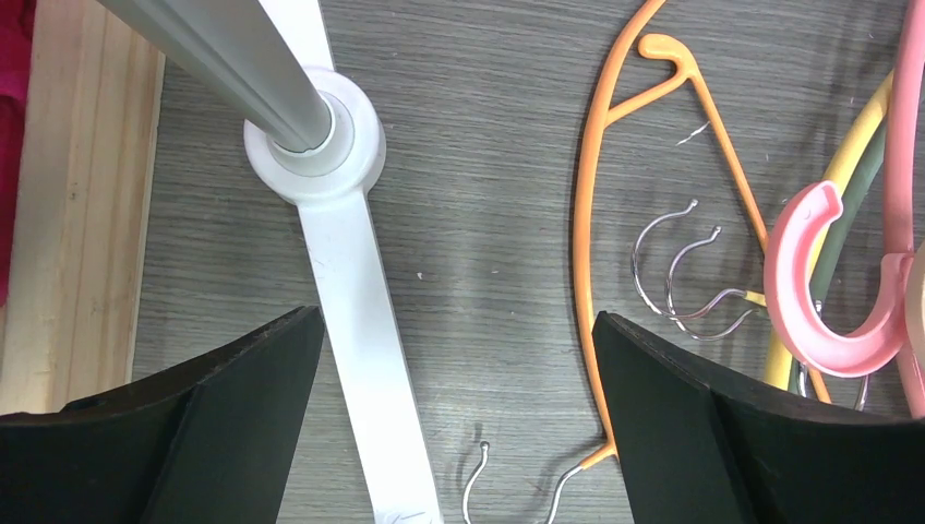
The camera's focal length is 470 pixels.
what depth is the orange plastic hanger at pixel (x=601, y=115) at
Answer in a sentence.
The camera is 227 millimetres from the orange plastic hanger at pixel (x=601, y=115).
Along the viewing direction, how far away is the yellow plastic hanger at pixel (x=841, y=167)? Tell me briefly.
Roughly 220 millimetres.
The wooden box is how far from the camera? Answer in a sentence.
I'd estimate 169 millimetres.
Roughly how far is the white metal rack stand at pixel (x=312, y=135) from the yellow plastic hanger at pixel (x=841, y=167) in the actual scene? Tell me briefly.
Looks like 238 millimetres.
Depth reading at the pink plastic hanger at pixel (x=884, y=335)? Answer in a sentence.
It's roughly 187 millimetres from the lens.
